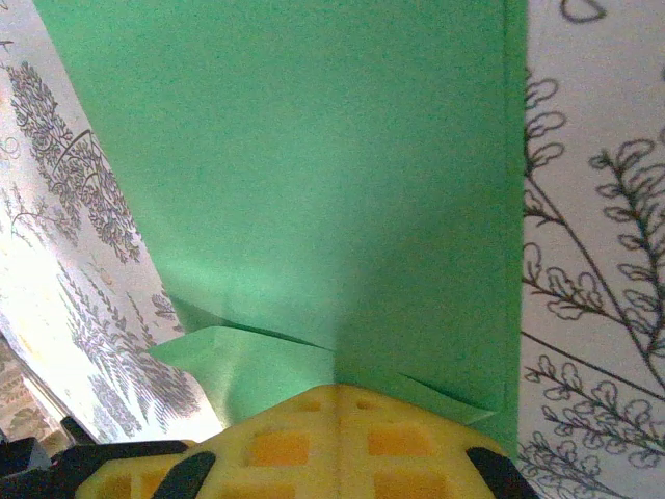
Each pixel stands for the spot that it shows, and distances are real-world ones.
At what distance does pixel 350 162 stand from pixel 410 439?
0.159 ft

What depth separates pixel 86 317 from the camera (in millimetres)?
210

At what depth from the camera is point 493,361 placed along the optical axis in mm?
63

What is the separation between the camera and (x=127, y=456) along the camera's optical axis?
0.438 ft

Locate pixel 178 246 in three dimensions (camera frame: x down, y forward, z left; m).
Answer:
(-0.001, 0.112, 0.043)

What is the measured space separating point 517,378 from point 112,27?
0.348 feet

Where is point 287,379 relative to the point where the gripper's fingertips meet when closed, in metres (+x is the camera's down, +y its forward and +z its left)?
(-0.002, 0.011, 0.014)

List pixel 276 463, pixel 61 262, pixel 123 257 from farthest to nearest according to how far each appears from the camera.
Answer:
pixel 61 262 > pixel 123 257 > pixel 276 463

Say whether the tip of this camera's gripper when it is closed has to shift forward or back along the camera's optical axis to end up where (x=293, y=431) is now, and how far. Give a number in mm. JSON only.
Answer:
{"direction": "back", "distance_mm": 24}

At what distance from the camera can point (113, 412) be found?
0.273m

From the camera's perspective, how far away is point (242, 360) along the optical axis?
0.372 feet

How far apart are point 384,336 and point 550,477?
35mm

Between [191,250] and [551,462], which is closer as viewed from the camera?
[551,462]

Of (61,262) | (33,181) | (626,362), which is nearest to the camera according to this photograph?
(626,362)

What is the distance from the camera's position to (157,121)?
0.092 m

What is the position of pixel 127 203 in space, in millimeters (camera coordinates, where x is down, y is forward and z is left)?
(-14, 120, 62)

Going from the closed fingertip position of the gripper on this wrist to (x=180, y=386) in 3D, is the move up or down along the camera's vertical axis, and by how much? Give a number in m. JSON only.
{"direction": "down", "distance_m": 0.019}

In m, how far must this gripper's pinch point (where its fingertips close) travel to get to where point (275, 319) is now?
0.025

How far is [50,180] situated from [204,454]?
0.469ft

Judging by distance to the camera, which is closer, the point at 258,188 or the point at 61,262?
the point at 258,188

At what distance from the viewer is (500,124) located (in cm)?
4.8

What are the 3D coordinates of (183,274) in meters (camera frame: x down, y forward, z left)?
(0.007, 0.117, 0.044)

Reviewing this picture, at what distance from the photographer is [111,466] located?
129mm

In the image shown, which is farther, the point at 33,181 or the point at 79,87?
the point at 33,181

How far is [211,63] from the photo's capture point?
0.241 feet

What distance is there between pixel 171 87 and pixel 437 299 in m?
0.068
